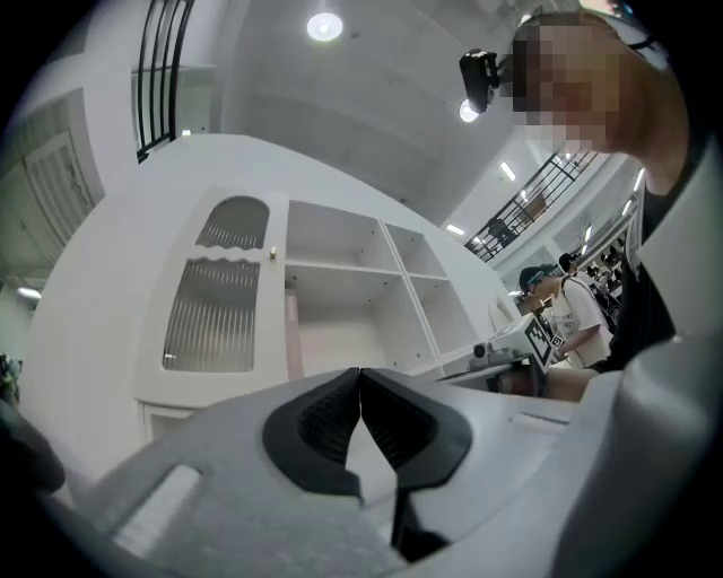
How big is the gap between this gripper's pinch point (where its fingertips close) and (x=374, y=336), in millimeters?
605

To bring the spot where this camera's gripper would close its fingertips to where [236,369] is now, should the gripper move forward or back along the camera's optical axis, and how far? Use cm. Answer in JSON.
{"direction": "forward", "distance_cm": 13.9}

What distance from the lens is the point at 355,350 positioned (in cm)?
62.7

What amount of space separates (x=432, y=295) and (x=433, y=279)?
5.94 inches

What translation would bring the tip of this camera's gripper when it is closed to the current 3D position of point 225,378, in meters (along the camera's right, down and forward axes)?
(-0.241, 0.107, 0.118)

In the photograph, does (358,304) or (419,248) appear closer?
(358,304)

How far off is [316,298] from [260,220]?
322mm

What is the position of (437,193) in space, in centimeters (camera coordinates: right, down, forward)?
(238.4, -285.9, 460.0)

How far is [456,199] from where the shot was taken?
14.253 ft

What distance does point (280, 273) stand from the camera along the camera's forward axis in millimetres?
390

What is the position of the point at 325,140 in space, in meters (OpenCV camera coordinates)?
(-0.830, -3.561, 3.363)

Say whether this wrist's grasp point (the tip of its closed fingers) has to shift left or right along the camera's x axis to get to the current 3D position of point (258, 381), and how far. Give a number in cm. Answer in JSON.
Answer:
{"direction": "left", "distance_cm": 18.7}

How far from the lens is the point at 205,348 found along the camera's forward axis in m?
0.24

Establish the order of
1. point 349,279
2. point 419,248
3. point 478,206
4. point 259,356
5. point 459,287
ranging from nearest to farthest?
point 259,356
point 349,279
point 419,248
point 459,287
point 478,206

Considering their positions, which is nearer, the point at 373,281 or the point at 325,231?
the point at 373,281

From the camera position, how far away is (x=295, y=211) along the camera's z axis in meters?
0.63

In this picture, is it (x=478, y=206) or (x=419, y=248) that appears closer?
(x=419, y=248)

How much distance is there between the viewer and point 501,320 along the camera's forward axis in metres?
1.28

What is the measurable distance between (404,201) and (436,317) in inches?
206.26

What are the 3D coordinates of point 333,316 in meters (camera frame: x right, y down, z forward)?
(-0.104, 0.121, 0.668)

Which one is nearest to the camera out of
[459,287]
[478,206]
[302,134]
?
[459,287]

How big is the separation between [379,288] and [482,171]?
540.8cm

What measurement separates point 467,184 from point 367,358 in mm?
5527

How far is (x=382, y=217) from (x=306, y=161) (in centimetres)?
101.9

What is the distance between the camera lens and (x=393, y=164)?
4.05 meters

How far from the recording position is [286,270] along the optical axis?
444mm

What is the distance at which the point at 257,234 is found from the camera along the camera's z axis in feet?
1.39
